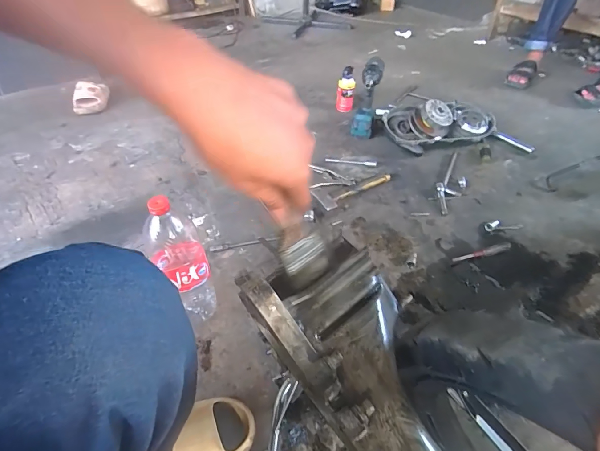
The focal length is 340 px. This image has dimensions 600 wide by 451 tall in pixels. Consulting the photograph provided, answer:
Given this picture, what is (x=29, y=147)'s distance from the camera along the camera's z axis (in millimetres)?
1195

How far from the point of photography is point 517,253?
896 mm

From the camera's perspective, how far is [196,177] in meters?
1.11

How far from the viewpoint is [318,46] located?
6.650 ft

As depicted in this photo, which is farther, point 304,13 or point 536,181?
point 304,13

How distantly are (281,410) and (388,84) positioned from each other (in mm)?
1547

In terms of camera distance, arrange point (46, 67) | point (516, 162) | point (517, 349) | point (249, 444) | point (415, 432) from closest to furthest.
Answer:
1. point (517, 349)
2. point (415, 432)
3. point (249, 444)
4. point (516, 162)
5. point (46, 67)

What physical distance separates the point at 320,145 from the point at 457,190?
19.74 inches

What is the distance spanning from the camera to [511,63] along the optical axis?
168.9 centimetres

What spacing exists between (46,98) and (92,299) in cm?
163.0

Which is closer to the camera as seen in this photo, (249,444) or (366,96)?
(249,444)

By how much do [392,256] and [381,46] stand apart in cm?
176.9

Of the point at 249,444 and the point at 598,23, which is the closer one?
the point at 249,444

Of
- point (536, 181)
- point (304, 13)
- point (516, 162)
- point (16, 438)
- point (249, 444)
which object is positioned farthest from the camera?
point (304, 13)

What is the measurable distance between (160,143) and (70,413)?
3.980ft

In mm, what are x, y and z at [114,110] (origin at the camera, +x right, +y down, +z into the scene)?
(-753, -466, 1397)

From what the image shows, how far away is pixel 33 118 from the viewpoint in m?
1.34

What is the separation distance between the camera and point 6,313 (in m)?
0.18

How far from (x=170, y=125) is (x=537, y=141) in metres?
1.40

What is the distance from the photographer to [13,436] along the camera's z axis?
0.18 metres

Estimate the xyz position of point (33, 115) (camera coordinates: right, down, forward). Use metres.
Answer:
(-1.048, -0.432, 1.355)

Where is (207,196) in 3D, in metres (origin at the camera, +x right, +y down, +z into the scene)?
(-0.277, -0.087, 1.033)

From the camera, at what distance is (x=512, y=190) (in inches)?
42.06
